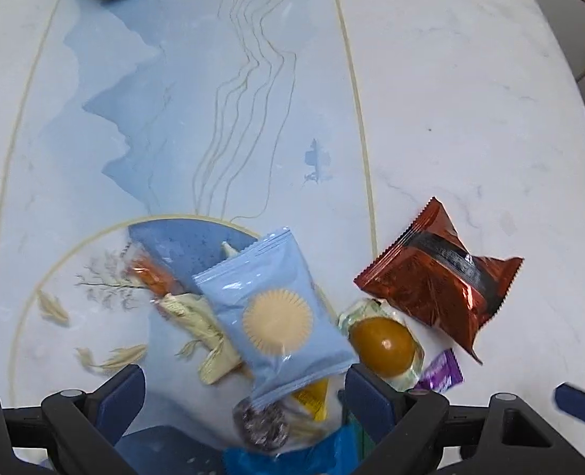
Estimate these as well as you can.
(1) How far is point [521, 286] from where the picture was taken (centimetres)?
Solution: 30.1 cm
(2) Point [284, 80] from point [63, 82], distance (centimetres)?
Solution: 19.5 cm
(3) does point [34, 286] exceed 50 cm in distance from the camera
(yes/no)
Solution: no
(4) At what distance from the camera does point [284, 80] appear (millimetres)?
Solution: 318 mm
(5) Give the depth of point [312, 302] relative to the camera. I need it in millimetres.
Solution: 210 mm
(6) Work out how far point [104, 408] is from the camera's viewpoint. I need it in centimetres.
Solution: 9.8 cm
